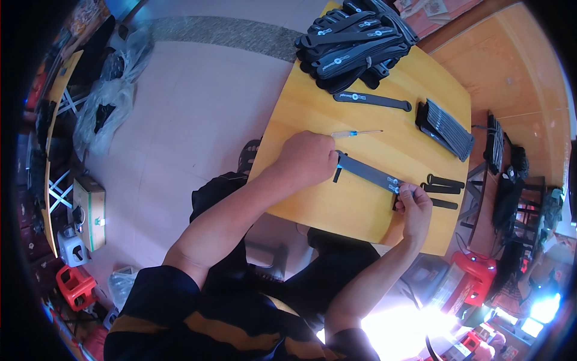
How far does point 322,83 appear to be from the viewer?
33.0 cm

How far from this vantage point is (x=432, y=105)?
33.2 centimetres

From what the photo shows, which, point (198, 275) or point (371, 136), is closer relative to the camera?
point (198, 275)

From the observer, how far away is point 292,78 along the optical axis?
0.331 m

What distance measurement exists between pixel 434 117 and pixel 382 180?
0.204 meters

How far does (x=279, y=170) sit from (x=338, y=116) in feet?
0.577

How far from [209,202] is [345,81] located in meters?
0.354

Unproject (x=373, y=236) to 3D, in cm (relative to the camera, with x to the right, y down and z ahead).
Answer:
(16.0, 12.0, 37.4)

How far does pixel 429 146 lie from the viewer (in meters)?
0.383

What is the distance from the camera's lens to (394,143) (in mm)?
368

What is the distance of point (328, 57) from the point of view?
0.930 feet

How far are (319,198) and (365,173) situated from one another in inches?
4.25

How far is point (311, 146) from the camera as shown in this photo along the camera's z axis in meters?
0.272

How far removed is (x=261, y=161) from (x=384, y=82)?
0.339 m

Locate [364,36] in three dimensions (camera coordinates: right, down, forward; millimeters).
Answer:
(117, -267, 250)

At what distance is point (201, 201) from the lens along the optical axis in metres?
0.327

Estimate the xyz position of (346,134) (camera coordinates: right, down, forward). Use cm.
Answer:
(8.9, -9.4, 35.1)

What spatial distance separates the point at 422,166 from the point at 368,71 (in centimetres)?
25.5

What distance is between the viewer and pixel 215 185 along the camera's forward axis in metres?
0.371
